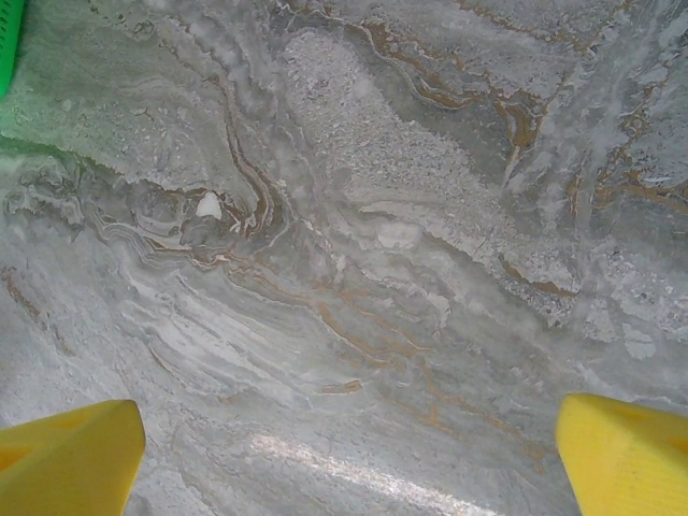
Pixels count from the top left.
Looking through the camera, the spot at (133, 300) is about 30.2 cm away.
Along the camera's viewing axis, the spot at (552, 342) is 20.3 cm out.
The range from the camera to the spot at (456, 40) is 23.3 cm.
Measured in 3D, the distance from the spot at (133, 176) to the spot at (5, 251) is 15.4 cm.
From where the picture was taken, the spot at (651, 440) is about 6.9 cm away.
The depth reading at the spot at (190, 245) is 28.8 cm.
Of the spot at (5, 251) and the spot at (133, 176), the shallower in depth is the spot at (133, 176).
